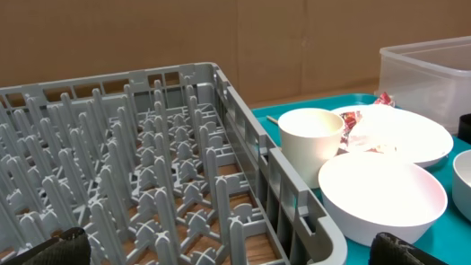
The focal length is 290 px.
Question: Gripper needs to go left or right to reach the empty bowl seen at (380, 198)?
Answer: Right, judging by the image.

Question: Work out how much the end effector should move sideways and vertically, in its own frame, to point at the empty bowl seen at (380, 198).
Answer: You'd move 174 mm right and 135 mm down.

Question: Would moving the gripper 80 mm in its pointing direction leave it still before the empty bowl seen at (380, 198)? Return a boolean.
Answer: true

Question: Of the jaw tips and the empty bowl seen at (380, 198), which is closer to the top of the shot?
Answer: The empty bowl seen at (380, 198) is closer to the top edge than the jaw tips.

